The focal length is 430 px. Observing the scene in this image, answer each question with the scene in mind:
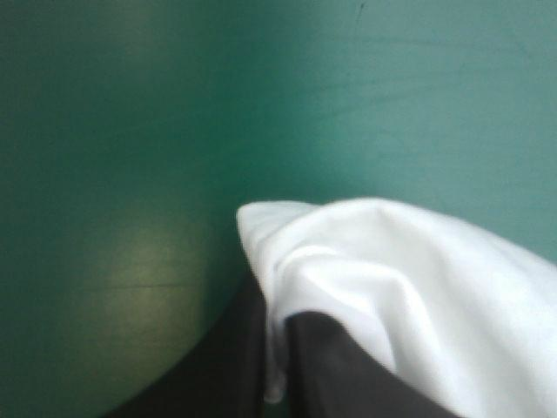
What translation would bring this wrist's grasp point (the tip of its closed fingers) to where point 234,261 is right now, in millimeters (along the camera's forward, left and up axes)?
(22, 15, 7)

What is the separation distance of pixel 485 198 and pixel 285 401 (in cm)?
8.9

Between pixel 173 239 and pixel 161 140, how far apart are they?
34 mm

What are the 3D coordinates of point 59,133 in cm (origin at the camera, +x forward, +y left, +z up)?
(15.2, 7.5, 1.9)

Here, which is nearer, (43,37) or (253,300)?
(253,300)

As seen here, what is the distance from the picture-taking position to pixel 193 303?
0.143m

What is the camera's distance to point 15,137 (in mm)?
154

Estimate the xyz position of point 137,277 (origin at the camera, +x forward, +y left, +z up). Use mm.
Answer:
(147, 47, -30)

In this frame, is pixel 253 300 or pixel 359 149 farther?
pixel 359 149

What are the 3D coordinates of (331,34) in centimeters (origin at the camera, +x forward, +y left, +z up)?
(14.1, -1.8, 5.0)

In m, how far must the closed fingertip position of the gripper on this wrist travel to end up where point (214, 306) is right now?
0.032

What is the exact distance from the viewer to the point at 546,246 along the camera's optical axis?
13.0cm

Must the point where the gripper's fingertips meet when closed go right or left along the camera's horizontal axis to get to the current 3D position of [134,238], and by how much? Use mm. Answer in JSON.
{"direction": "left", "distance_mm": 49}

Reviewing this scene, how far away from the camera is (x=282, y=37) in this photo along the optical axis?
0.469 feet

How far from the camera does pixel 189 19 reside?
0.484 feet

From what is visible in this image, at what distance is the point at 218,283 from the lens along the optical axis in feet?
0.467

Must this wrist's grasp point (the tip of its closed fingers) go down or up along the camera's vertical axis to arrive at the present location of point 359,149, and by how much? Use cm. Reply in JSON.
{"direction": "up", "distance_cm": 4.4}

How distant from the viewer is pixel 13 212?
0.502ft

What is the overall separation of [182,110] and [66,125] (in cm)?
4.2

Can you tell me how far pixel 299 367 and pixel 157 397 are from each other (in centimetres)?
2.4

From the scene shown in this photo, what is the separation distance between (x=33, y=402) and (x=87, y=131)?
96mm

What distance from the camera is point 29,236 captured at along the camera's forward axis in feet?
0.498

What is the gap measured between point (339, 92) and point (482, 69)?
0.144 ft

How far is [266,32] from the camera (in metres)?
0.144
